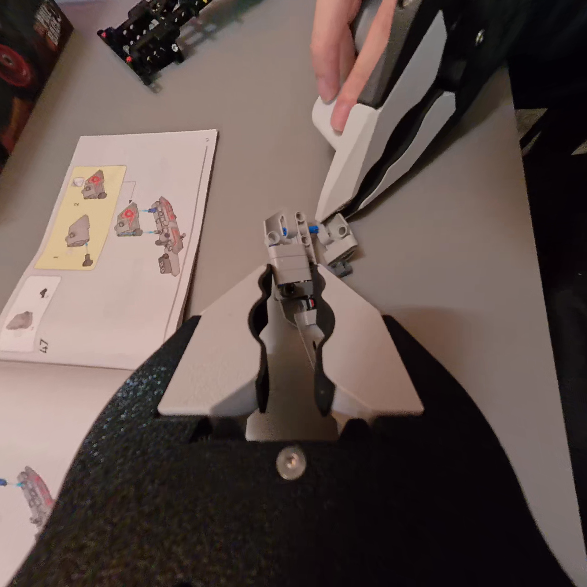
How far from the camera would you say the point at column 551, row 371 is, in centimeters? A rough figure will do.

14 cm

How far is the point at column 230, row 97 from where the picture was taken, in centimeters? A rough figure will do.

22 cm

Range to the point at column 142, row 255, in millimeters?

179 mm

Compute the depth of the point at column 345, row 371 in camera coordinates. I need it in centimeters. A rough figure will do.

7 cm

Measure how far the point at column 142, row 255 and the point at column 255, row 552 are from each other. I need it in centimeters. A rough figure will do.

19 cm

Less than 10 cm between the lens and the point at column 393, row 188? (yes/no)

no

